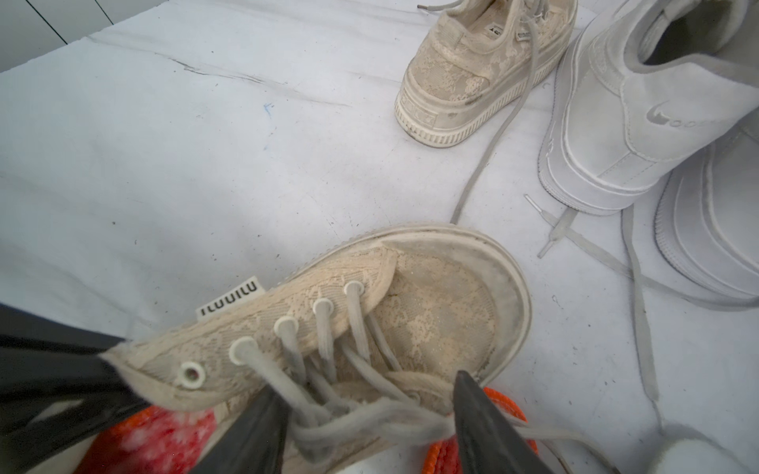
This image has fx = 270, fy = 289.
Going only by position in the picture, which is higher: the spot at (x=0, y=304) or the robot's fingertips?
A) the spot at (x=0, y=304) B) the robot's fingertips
A
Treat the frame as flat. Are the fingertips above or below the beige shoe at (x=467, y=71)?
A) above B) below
B
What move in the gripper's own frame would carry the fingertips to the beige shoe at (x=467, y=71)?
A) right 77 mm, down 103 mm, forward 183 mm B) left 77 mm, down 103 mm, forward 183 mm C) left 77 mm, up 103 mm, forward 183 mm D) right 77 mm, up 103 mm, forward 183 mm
D
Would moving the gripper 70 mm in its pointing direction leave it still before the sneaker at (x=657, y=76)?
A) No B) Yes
B
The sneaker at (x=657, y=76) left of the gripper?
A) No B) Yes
A
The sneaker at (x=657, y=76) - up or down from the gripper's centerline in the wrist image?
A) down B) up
B
